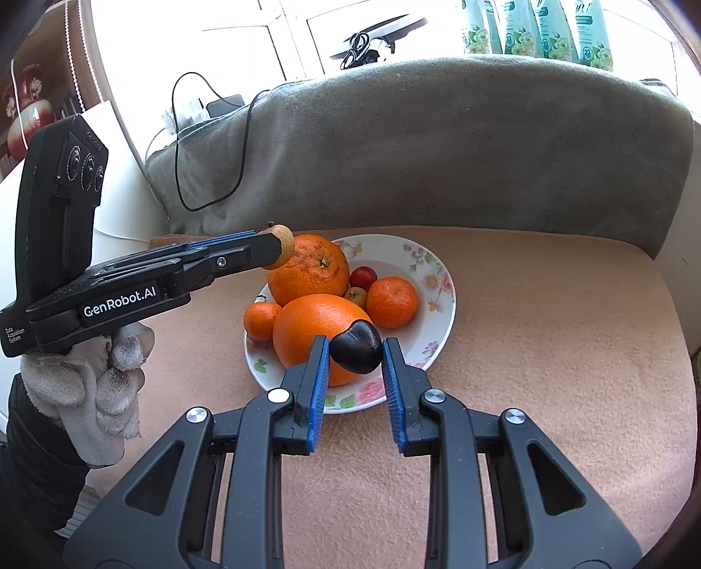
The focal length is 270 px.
What's the range from the camera to point 551,313 (centimeters)? Answer: 17.8 centimeters
What's the range from the camera to point 369,117 (centimeters)? Answer: 20.9 centimeters
Can you tell if point 462,93 is closer to the camera than point 380,158? Answer: yes
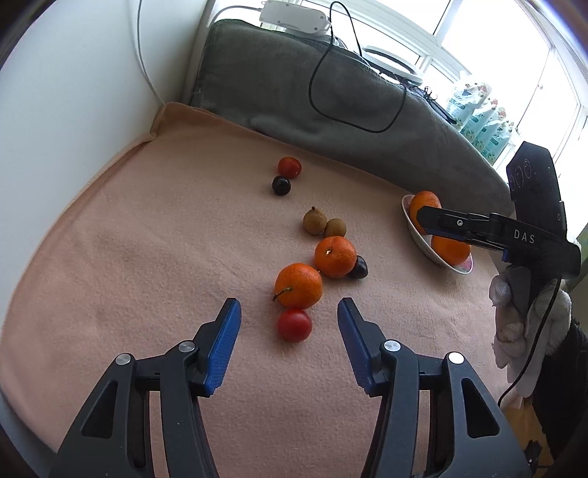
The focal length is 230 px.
What's the range from the camera to point 194,143 (centimeters)? Answer: 28.8 centimeters
What's the range from the camera to point 383,114 (centimeters)? Answer: 30.7 centimeters
Can you tell if point 395,71 is closer to the camera than point 336,324? Answer: no
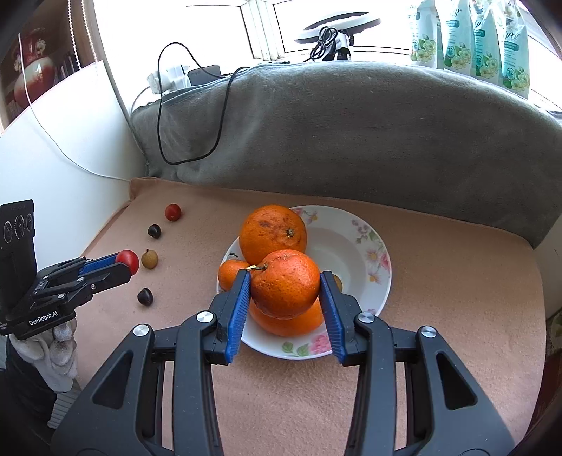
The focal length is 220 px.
What's the range from the camera to point 212,293 (centimeters)? Answer: 24.2 centimeters
What's the range from the camera to point 406,132 (centimeters)? Answer: 17.9 centimeters
Can you tell if point 301,287 is closer to the camera than point 439,183? Answer: yes
